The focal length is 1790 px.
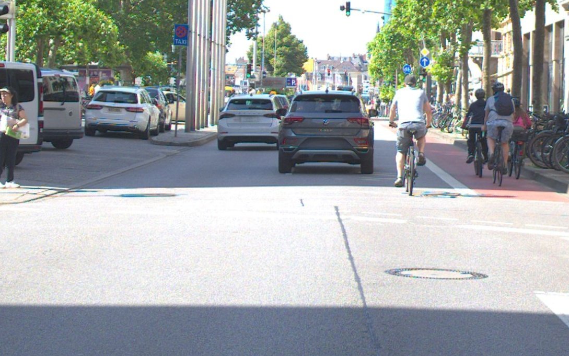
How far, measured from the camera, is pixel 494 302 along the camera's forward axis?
43.2 feet

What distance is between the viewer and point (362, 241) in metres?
17.6

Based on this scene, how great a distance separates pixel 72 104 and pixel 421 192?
1550 centimetres

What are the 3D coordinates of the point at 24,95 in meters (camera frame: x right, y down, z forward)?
(-3.94, -1.25, 27.29)

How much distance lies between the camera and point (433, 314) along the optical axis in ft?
40.7

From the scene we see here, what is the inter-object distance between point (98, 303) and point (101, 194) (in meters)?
13.6

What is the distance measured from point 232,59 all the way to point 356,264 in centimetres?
5545

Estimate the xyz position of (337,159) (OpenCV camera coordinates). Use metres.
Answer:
(0.97, -0.33, 32.55)

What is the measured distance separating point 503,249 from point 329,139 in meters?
14.7

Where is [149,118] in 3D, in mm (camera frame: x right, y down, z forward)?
(-3875, -1683, 51409)

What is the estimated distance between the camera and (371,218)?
68.7 ft

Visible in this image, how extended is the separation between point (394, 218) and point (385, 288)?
729cm

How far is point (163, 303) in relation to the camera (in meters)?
12.7

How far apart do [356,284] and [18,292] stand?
262cm

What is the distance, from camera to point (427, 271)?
1506 cm

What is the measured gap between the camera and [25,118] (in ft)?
88.8

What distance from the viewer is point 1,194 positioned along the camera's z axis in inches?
991

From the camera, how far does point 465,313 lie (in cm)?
1247
